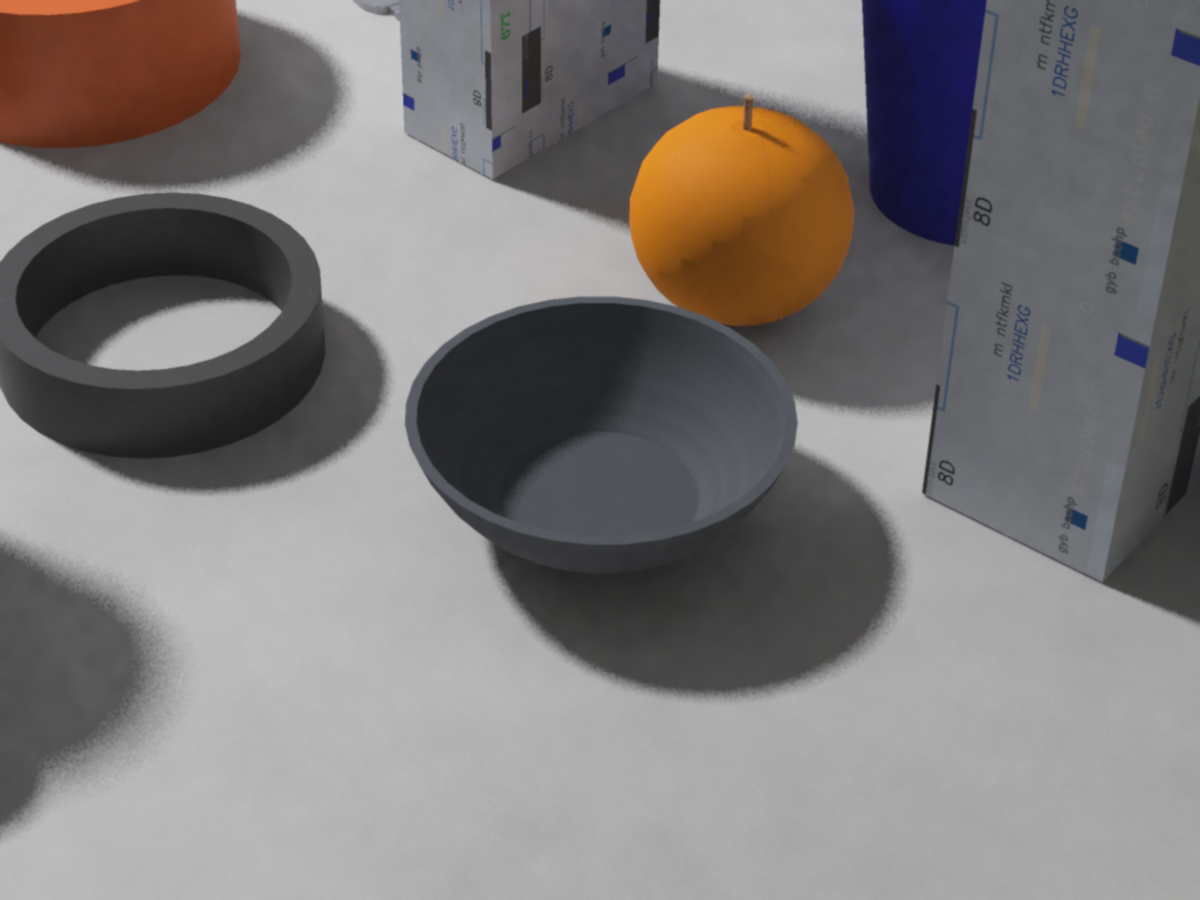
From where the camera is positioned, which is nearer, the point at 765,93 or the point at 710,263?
the point at 710,263

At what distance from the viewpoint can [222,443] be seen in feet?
2.217

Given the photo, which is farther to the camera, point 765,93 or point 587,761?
point 765,93

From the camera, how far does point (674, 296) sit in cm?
70.4

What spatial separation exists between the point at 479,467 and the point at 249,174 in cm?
16.8

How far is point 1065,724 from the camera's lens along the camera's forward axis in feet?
1.975

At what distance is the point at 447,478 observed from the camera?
0.640 metres

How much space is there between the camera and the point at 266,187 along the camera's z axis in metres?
0.772

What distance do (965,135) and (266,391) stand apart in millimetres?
216

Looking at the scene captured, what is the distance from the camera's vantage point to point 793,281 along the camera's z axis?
2.270ft

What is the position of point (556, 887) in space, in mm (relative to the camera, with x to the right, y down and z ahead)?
(-10, 98, 560)

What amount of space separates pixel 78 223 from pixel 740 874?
28.5 centimetres

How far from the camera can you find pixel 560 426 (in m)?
0.677

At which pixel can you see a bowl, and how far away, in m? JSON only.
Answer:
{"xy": [600, 431], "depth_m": 0.678}

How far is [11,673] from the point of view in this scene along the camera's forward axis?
609 millimetres

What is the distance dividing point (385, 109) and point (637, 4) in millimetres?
89

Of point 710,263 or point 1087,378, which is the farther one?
point 710,263

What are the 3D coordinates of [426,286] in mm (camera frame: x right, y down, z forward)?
(-51, -48, 734)
